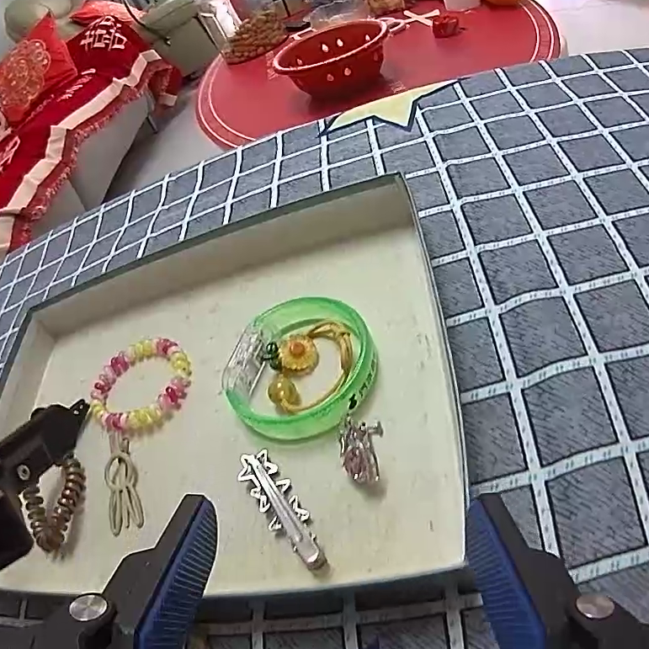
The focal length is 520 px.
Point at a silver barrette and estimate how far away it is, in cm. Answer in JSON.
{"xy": [286, 508], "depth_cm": 20.7}
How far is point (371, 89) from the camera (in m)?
0.666
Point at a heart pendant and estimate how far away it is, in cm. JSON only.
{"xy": [362, 454], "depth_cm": 20.8}
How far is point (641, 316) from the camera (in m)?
0.208
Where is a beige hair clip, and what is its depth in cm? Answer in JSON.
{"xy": [126, 487], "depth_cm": 24.9}
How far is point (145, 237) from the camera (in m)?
0.398
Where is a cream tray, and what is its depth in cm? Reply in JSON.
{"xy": [219, 239], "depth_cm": 30.2}
